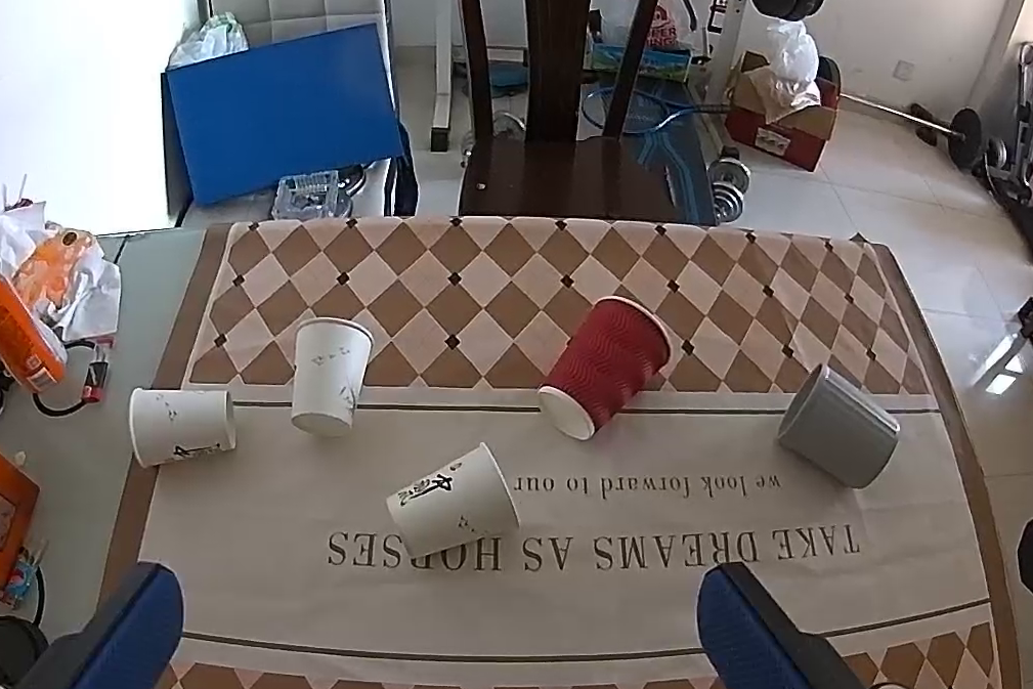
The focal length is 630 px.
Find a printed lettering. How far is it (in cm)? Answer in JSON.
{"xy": [599, 548], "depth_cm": 50.9}
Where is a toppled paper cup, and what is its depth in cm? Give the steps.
Location: (455, 500)
Edge pixels: (398, 533), (506, 485)
Size in the image = sqrt((506 - 398)^2 + (533 - 485)^2) = 118 px
Physical size: about 9.1 cm
Depth = focal length * physical size / size in the image = 630 * 9.1 / 118 = 48.6 cm
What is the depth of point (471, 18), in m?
1.144
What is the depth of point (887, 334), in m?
0.622
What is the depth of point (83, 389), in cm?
61.2
